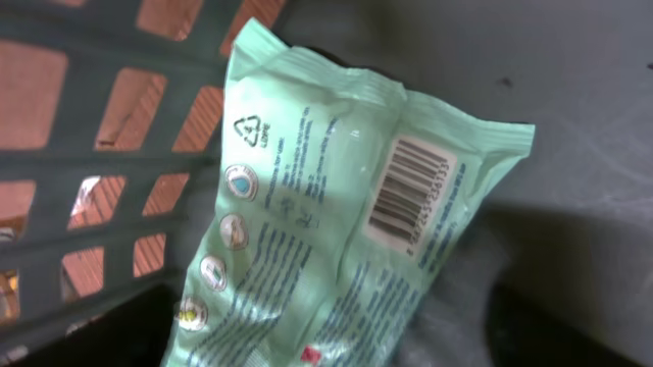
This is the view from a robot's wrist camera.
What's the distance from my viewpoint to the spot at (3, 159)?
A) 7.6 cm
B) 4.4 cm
A) 7.6 cm
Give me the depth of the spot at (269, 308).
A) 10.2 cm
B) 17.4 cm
A) 10.2 cm
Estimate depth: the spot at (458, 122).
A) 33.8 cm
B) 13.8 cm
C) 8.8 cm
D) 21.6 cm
C) 8.8 cm
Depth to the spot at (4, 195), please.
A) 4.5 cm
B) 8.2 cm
B) 8.2 cm
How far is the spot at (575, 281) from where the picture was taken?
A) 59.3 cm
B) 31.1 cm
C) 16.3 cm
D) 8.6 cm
D) 8.6 cm
